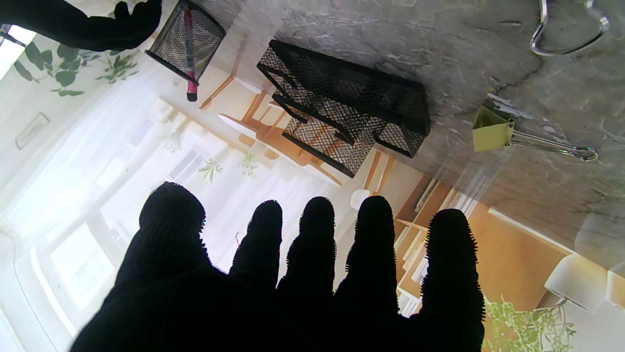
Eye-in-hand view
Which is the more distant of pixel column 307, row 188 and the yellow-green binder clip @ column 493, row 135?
Farther: pixel column 307, row 188
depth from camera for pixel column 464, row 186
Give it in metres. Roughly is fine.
Depth: 0.46 m.
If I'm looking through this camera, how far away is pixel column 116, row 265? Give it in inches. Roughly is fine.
Maybe 25 in.
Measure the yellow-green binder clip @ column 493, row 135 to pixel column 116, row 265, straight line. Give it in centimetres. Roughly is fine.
roughly 78 cm
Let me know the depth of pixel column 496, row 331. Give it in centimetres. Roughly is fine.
That's 44 cm.
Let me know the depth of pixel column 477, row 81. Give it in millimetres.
I'd say 192 mm.
